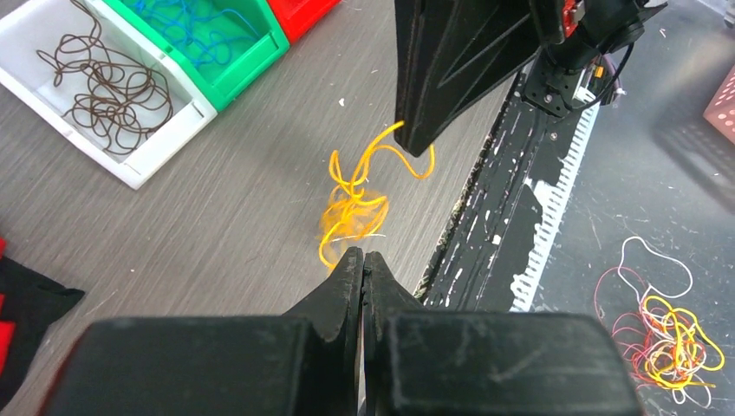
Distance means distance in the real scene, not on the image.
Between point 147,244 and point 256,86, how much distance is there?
0.736 ft

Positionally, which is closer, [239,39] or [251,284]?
[251,284]

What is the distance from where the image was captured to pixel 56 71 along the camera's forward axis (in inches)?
15.78

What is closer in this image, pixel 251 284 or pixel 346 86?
pixel 251 284

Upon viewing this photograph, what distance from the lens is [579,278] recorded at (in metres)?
0.49

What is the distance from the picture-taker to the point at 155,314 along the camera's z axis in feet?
1.28

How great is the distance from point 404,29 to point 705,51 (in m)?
0.73

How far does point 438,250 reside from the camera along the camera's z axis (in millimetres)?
471

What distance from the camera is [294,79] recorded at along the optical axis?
474mm

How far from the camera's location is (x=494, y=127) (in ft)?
1.71

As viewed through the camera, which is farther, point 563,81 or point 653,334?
point 563,81

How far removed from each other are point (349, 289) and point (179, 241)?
37.1 cm

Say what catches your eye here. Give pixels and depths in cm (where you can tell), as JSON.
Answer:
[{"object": "green bin", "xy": [251, 70], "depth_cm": 42.8}, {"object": "blue cable", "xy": [195, 22]}, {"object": "brown cable", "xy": [113, 96]}, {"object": "red bin", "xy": [299, 9]}, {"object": "white bin", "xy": [172, 147], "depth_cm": 39.8}, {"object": "yellow-orange cable", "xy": [350, 208]}]

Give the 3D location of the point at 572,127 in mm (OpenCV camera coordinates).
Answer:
(295, -119, 535)

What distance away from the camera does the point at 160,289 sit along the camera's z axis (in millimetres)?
397

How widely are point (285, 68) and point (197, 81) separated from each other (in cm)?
12.3

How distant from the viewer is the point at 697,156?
56.9 centimetres

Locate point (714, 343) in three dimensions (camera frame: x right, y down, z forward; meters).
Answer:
(0.469, 0.180, 0.501)
